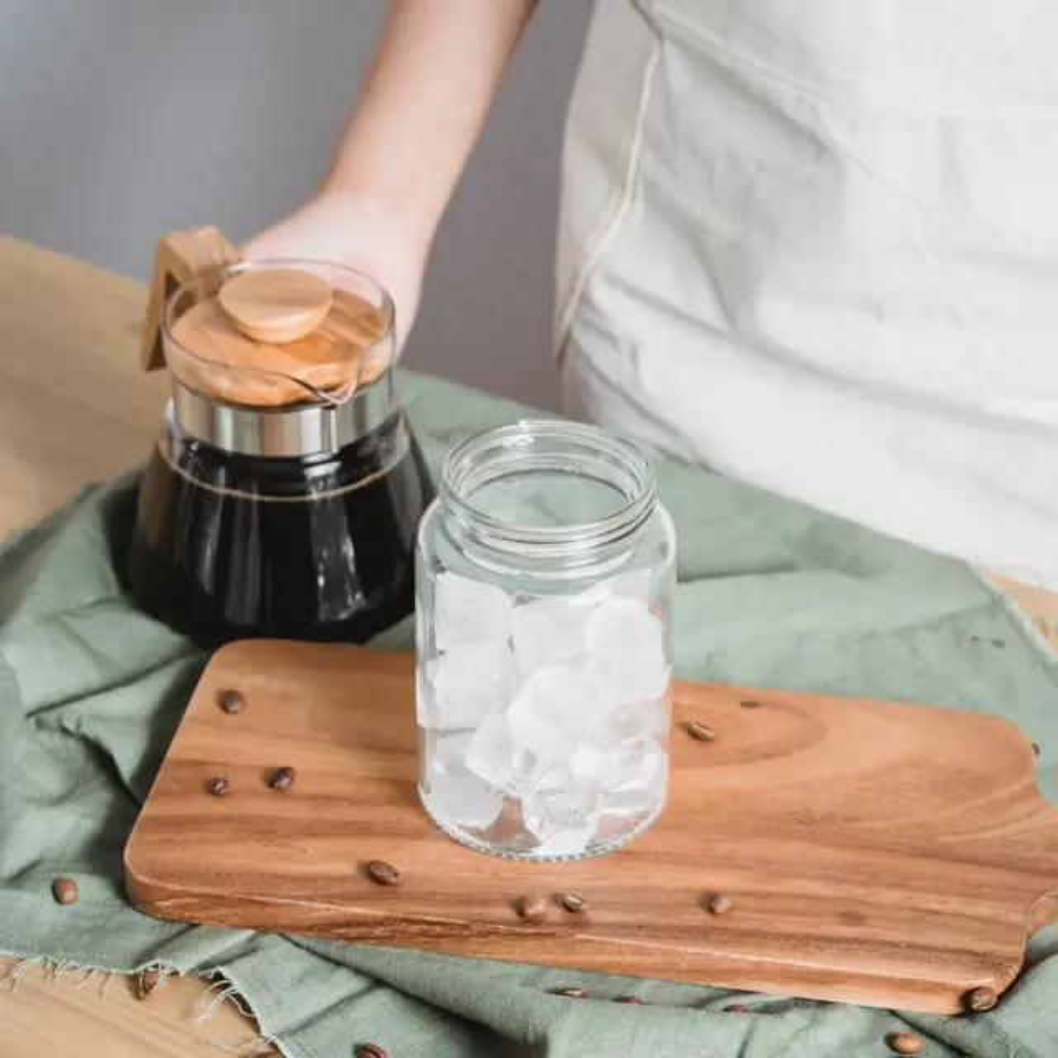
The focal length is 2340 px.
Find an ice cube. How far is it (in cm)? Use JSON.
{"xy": [625, 652], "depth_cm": 78.9}
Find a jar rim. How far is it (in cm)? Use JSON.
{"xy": [551, 455], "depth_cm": 84.3}
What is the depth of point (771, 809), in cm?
82.7
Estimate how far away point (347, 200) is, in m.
0.993
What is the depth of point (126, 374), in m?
1.081
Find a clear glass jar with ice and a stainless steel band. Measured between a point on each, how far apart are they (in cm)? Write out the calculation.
Clear glass jar with ice: pixel (543, 642), depth ≈ 77.8 cm
Stainless steel band: pixel (283, 422), depth ≈ 84.0 cm
Difference across the image ≈ 12.0 cm
Depth difference = 84.0 − 77.8 = 6.2 cm
Distance = √(difference across the image² + depth difference²) = √(12.0² + 6.2²) = 13.5 cm
